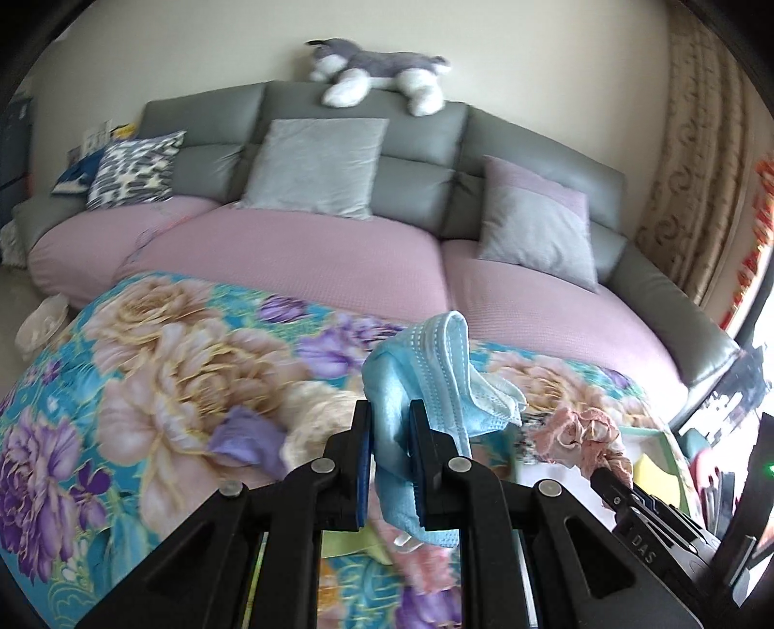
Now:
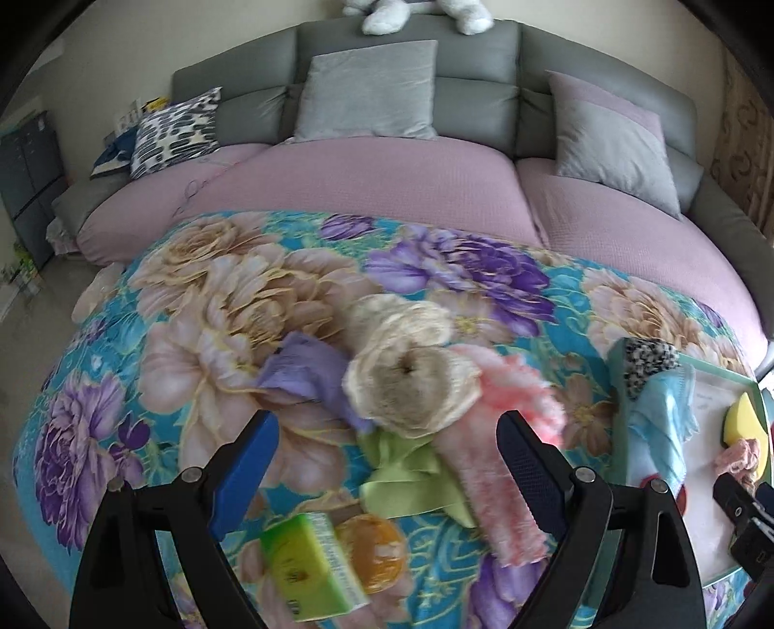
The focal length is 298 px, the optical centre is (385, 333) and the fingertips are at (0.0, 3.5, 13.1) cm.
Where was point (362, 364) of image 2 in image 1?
[296, 439]
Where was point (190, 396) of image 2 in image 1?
[146, 453]
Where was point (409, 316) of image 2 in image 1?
[333, 403]
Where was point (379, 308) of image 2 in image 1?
[309, 395]
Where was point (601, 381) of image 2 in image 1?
[498, 449]
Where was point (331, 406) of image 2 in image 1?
[270, 470]
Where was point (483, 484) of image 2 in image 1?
[393, 531]
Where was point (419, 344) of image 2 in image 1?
[340, 425]
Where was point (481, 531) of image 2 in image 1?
[397, 566]
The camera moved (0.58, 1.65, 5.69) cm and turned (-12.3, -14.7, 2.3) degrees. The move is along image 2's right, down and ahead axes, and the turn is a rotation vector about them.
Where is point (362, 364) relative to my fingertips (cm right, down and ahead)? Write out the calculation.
Same point in image 1: (296, 439)
Lens distortion: too large to triangulate
Estimated depth ≈ 18.6 cm
Right of the camera = (x - centre x) * depth / focal length = (362 - 385) * 18.6 / 298 = -1.4 cm
Down from the camera = (y - centre y) * depth / focal length = (364 - 333) * 18.6 / 298 = 1.9 cm
Offset = (right, down, depth) - fingertips = (-1.4, 1.9, 18.6) - (0.0, 3.5, 13.1) = (-1.4, -1.6, 5.5) cm
Would the fingertips close on that exact spot? no
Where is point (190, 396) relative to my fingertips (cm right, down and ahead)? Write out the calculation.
Same point in image 1: (146, 453)
Lens distortion: too large to triangulate
Estimated depth ≈ 21.7 cm
Right of the camera ≈ -17.2 cm
Down from the camera ≈ 5.6 cm
Offset = (right, down, depth) - fingertips = (-17.2, 5.6, 21.7) - (0.0, 3.5, 13.1) = (-17.2, 2.1, 8.6) cm
Would the fingertips close on that exact spot? no
